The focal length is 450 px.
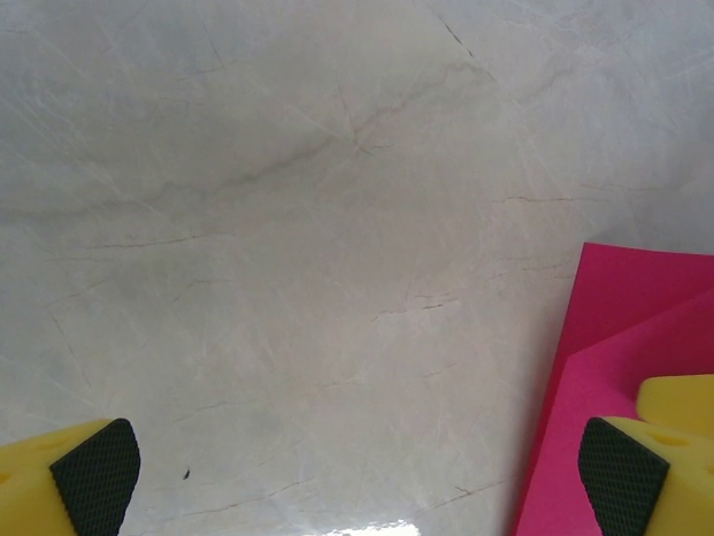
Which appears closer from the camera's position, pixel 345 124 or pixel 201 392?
pixel 201 392

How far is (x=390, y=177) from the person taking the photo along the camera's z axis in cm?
17.8

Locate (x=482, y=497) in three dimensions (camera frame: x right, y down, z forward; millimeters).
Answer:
(53, 97, 190)

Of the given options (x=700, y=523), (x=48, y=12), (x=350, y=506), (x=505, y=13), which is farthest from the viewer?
(x=505, y=13)

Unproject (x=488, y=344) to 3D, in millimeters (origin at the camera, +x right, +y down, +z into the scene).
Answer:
(56, 33, 193)

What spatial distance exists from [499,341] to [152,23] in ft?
0.58

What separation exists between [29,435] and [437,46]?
0.20m

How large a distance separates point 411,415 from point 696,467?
0.382ft

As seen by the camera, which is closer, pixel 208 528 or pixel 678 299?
pixel 208 528

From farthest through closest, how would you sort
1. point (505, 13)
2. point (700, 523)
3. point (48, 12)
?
1. point (505, 13)
2. point (48, 12)
3. point (700, 523)

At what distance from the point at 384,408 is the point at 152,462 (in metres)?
0.08

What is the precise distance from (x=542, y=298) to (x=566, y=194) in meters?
0.05

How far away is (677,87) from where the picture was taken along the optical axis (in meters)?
0.25

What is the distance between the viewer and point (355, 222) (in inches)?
6.73

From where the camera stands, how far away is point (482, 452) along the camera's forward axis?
7.50 inches

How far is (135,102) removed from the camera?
0.467ft

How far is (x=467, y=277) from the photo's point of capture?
0.19m

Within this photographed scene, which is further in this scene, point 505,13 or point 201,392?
point 505,13

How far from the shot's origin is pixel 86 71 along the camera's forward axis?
137 mm

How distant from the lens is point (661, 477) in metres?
0.07

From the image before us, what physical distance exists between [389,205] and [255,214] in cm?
5.2

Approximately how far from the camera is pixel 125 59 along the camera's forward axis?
0.14 metres

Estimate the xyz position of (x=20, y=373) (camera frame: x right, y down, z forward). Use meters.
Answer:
(-0.097, 0.030, 0.128)
